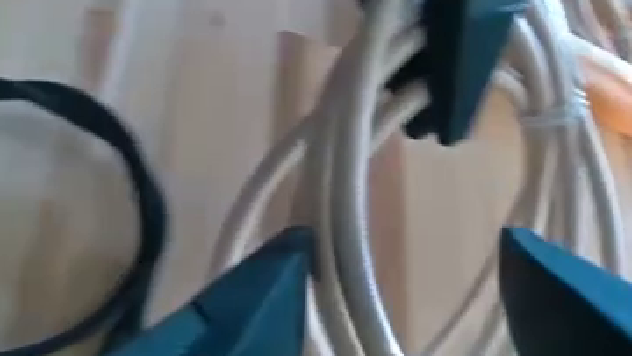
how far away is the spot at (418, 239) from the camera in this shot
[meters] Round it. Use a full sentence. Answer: The distance between the lens and the spot at (418, 239) is 0.33m.
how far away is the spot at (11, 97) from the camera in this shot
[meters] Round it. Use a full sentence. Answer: The distance between the lens and the spot at (11, 97) is 0.25m.
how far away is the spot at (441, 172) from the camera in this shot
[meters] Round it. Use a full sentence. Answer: The distance between the lens and the spot at (441, 172) is 0.36m.
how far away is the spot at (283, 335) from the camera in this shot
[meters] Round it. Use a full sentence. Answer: The distance between the lens and the spot at (283, 335) is 0.08m.
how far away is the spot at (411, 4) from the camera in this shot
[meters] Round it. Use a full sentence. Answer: The distance between the lens and the spot at (411, 4) is 0.12m.
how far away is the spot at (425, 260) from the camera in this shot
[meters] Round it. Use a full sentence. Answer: The distance between the lens and the spot at (425, 260) is 0.33m.
